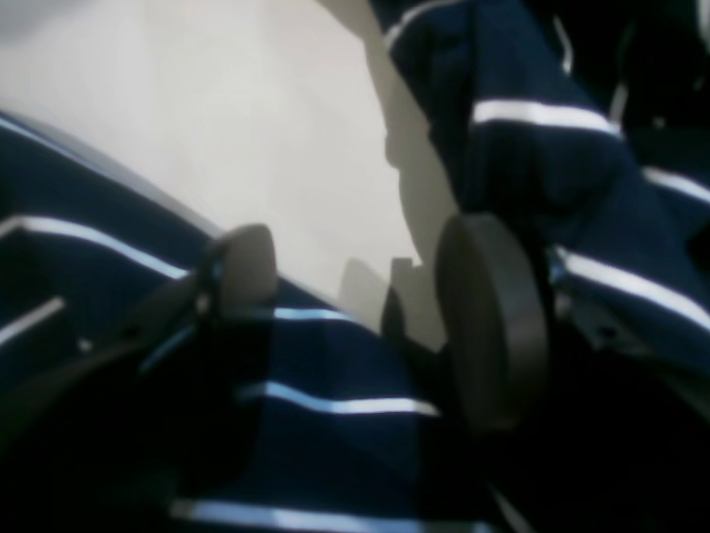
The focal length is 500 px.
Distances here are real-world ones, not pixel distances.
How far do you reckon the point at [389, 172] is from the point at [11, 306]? 118 millimetres
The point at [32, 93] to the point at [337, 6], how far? 97 millimetres
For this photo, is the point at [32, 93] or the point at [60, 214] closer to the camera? the point at [60, 214]
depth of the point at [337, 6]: 144 millimetres
